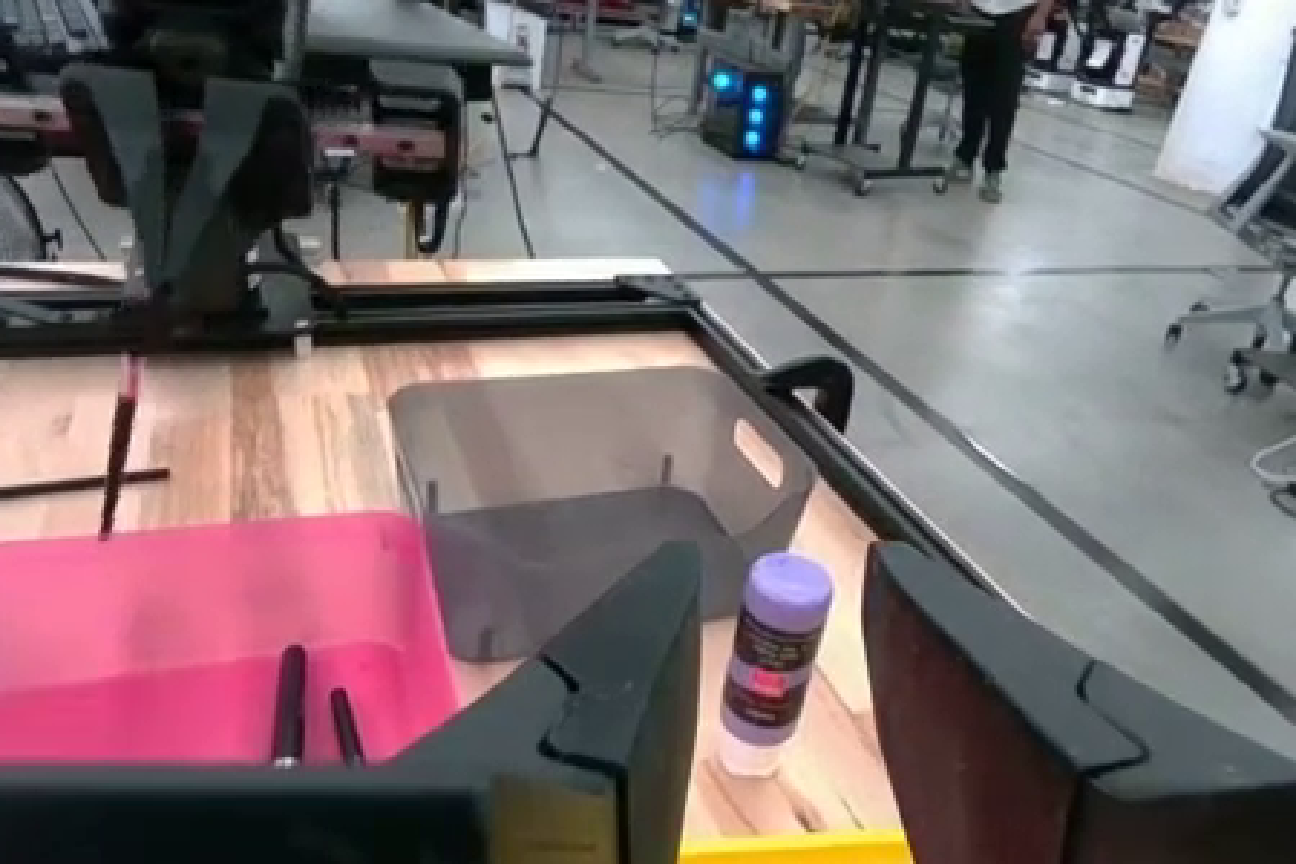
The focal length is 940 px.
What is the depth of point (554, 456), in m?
0.551
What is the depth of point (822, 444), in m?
0.644
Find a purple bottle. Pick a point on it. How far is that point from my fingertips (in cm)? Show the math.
Where the fingertips would meet: pixel (788, 577), depth ~ 10.9 cm
Purple bottle: pixel (790, 583), depth ~ 36.0 cm
Forward = object depth - fingertip depth = 36.0 - 10.9 = 25.1 cm
Right of the fingertips ~ 2.5 cm
Down from the fingertips ~ 4.5 cm
Total distance = sqrt(forward**2 + right**2 + down**2) = sqrt(25.1**2 + 2.5**2 + 4.5**2) = 25.6 cm
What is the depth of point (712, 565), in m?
0.459
